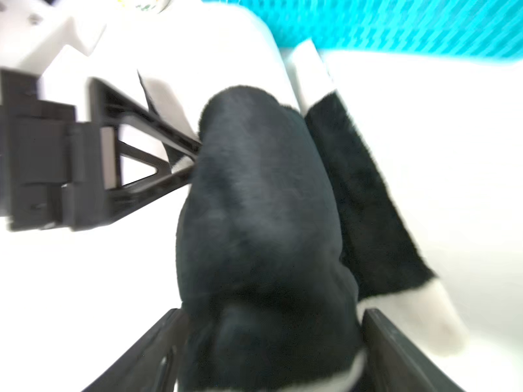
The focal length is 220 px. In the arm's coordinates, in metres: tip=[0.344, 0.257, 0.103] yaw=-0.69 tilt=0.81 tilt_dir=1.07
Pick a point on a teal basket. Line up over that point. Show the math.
Teal basket: at (479, 29)
Where the gripper would land: (294, 298)
Gap right in the picture ≈ 0.152 m
Gap up in the picture ≈ 0.184 m
Picture right, in the arm's axes = (cos(yaw), sin(yaw)) = (cos(-0.69), sin(-0.69)) = (0.771, -0.637)
Picture up, in the arm's axes = (-sin(yaw), cos(yaw)) = (0.637, 0.771)
Move = gap right × picture right + gap up × picture up = 0.152 × (0.771, -0.637) + 0.184 × (0.637, 0.771) = (0.234, 0.045) m
Target = tip + move = (0.344, 0.257) + (0.234, 0.045) = (0.578, 0.302) m
Distance to move = √(0.234² + 0.045²) = 0.238 m
Already lined up (within 0.02 m)? 0.238 ≥ 0.02, so no
